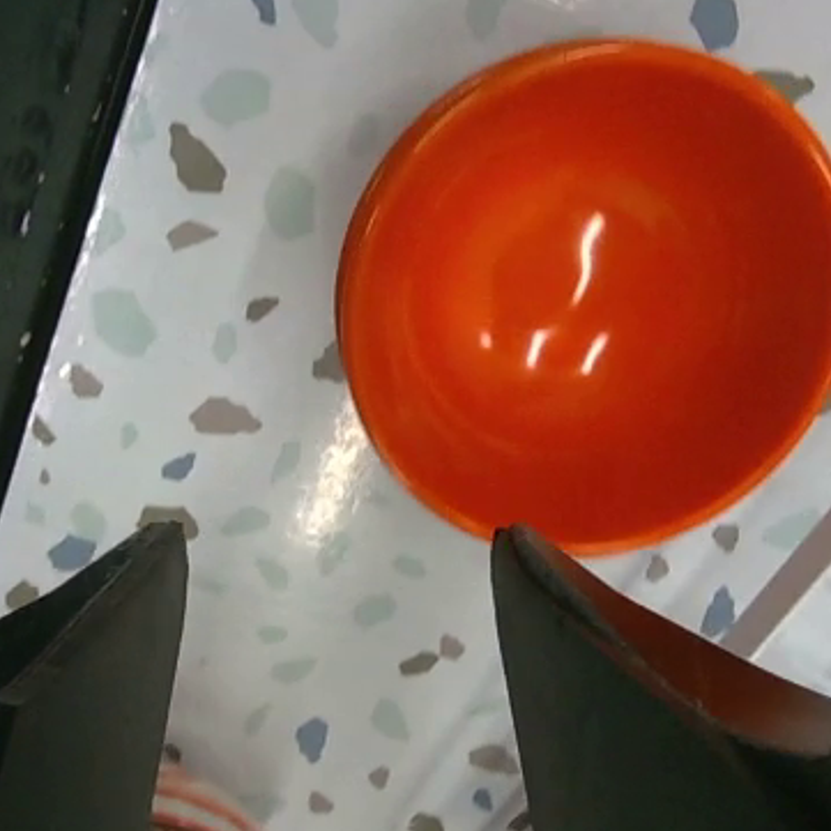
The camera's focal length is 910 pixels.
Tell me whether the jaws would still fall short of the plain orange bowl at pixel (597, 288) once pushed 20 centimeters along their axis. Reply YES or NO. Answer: NO
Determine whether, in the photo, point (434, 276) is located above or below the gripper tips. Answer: above
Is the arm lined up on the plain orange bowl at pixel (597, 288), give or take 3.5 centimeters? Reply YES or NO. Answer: NO
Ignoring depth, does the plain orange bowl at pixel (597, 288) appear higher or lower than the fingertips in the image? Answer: higher
